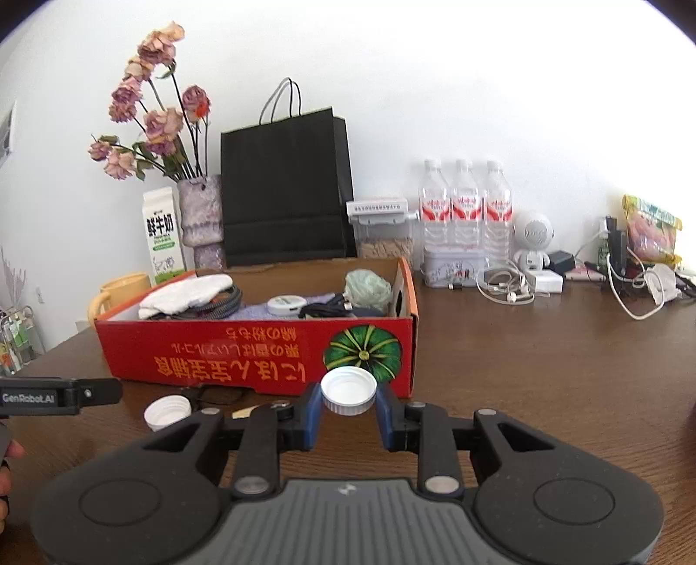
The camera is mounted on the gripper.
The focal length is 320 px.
Please tell me the depth of the spot at (622,246) as seen from the camera.
The distance between the lens and the spot at (622,246) is 0.481 metres.
What's nearer the camera in this picture, the spot at (303,363) or the spot at (333,253)?
Of the spot at (303,363) and the spot at (333,253), the camera is closer to the spot at (303,363).
For this image, is the camera closer to the spot at (275,62) or not, when compared with the spot at (101,330)? Return a boolean.
False
What's the spatial distance between the spot at (235,325) and the spot at (333,253)?
Going straight from the spot at (235,325) to the spot at (333,253) covers 0.364 metres.
Tell me how far into the scene the spot at (235,325) sits, measured from the camera.
The distance from the camera to the spot at (235,325) is 0.243 metres.
